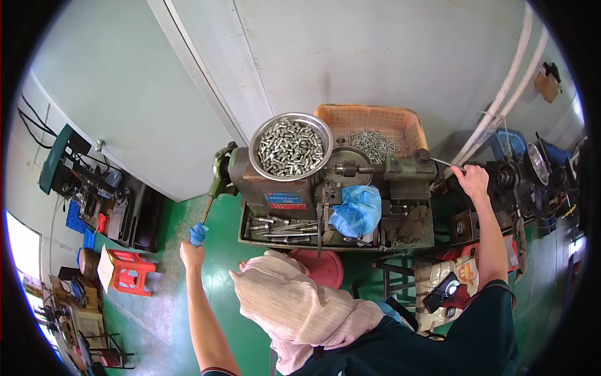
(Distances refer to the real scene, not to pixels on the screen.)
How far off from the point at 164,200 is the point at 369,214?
1.93 metres

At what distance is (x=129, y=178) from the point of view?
1581mm

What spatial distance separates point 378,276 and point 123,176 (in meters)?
2.79

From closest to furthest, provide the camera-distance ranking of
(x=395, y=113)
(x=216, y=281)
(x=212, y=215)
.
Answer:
(x=395, y=113) → (x=216, y=281) → (x=212, y=215)

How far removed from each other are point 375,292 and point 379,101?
1112 mm

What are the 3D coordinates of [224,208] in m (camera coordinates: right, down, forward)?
(-0.620, 0.177, 1.503)

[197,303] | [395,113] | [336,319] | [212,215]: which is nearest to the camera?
[197,303]

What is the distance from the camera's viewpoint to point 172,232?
1532mm

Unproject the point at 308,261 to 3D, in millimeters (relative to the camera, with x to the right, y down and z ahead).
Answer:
(45, 374, 917)

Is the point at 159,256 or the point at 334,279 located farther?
the point at 159,256

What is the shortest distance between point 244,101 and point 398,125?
2.261ft

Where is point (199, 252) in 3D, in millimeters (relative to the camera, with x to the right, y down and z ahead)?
(-248, 161, 407)

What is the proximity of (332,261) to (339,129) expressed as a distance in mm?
612

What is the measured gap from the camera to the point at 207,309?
0.31 meters

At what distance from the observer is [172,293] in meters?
1.25

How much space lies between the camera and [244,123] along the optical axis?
3.137ft

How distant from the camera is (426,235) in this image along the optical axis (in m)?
0.54

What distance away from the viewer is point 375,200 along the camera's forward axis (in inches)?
16.81

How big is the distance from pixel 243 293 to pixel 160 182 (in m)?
1.28

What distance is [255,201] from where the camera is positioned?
581 mm

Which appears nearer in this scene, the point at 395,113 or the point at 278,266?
the point at 278,266

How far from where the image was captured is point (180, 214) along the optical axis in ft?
5.15

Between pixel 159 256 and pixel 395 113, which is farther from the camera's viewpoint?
pixel 159 256
